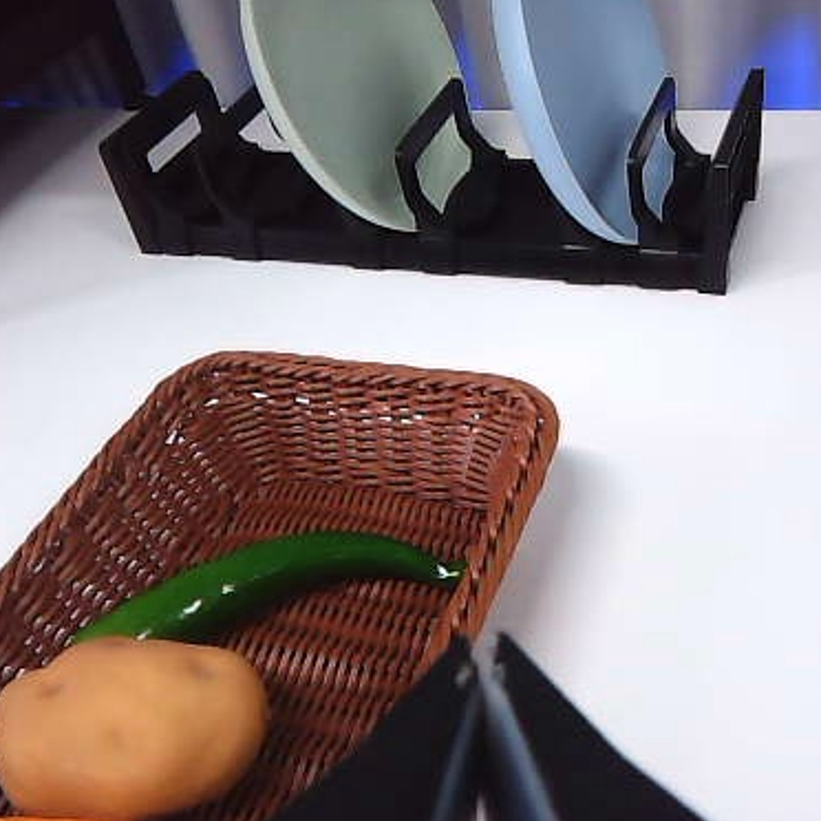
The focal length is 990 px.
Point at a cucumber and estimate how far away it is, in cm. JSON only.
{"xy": [265, 577], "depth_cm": 40.4}
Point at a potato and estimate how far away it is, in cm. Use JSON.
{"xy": [126, 729], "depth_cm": 32.2}
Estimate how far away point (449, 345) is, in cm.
57.6
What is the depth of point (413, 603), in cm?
41.6
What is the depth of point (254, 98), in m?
0.679
